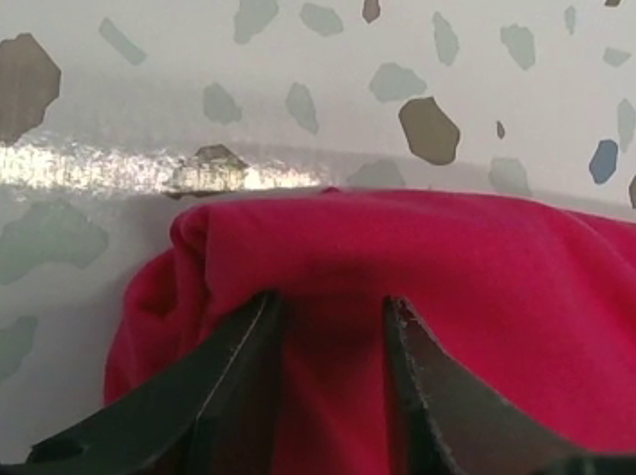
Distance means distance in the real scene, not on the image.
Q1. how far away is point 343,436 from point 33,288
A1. Roughly 72 mm

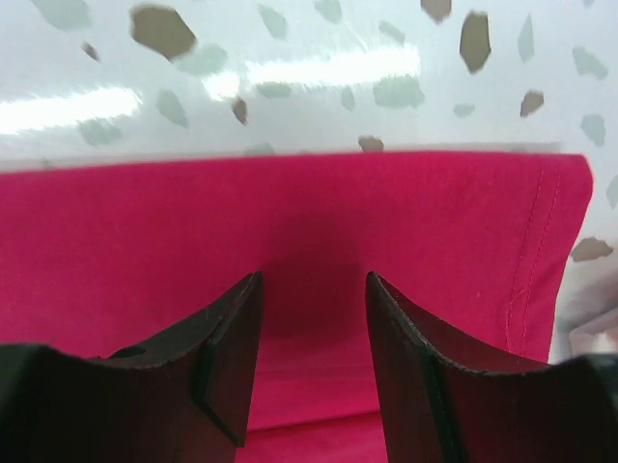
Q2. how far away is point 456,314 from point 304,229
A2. Roughly 79 mm

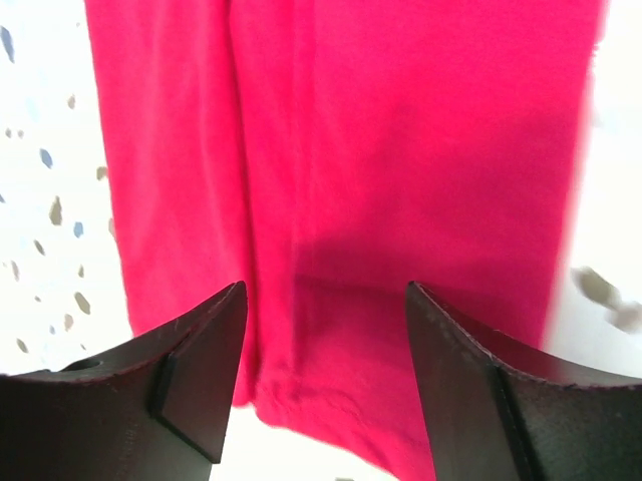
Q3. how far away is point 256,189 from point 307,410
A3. Roughly 105 mm

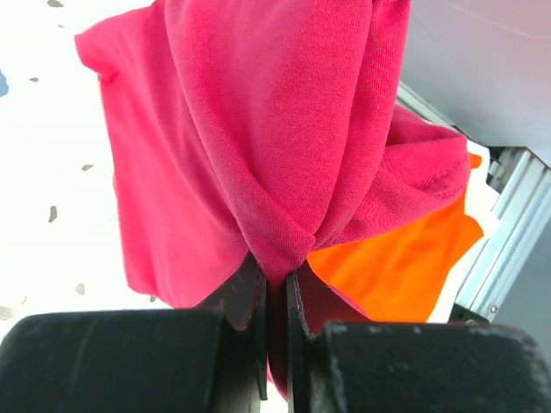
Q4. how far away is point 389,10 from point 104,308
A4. Roughly 298 mm

